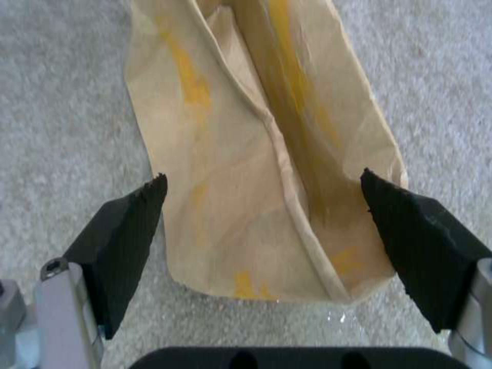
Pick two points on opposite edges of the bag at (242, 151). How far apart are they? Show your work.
Real size: about 14.0 cm
Opposite edges: (147, 151), (398, 151)
Size in the image = 398 - 147 = 251 px
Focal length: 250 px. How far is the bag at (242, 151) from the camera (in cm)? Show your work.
Depth = focal length * real size / size in the image = 250 * 14.0 / 251 = 13.9 cm
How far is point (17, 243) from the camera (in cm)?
12.7
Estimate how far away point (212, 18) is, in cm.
18.2
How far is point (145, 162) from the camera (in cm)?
15.4
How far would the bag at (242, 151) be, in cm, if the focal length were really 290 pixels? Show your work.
Depth = focal length * real size / size in the image = 290 * 14.0 / 251 = 16.2 cm
